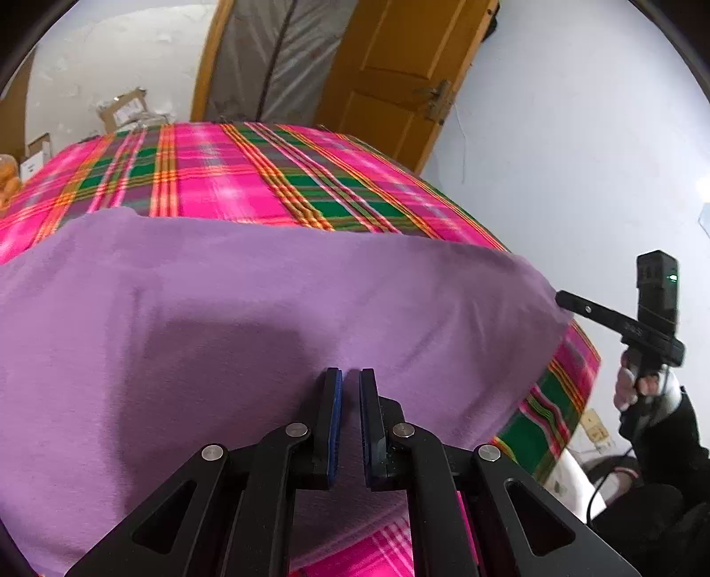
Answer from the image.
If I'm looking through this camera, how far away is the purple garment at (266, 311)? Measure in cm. 14.2
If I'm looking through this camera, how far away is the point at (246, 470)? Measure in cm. 6.2
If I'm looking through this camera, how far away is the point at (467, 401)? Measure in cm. 14.7
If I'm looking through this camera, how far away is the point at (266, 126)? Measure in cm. 50.4
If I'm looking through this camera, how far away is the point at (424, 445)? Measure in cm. 6.9
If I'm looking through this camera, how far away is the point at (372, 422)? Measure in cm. 8.4
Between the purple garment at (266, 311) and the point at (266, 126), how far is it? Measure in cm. 56.9
